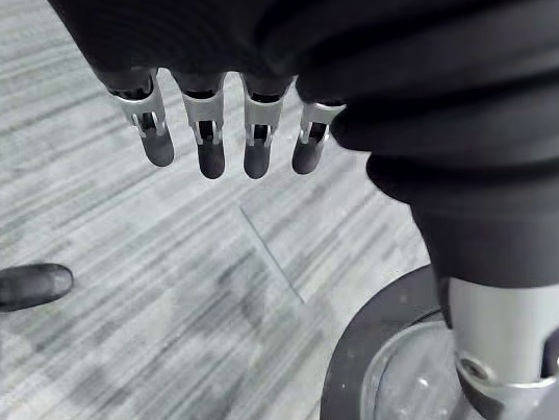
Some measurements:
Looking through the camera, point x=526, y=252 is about 6.7 cm away.
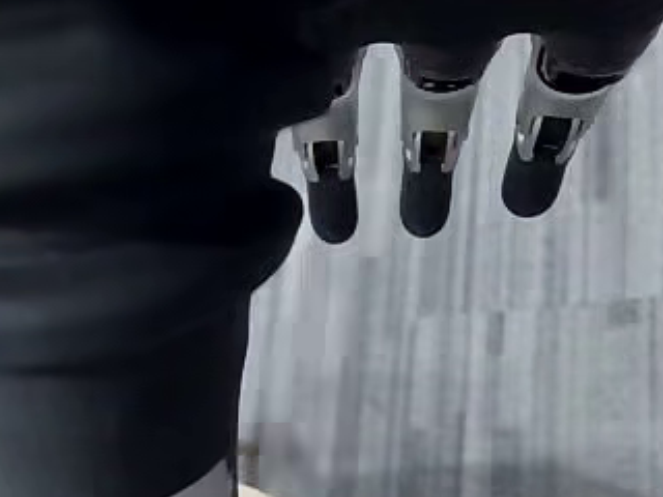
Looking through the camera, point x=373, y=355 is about 74.5 cm away.
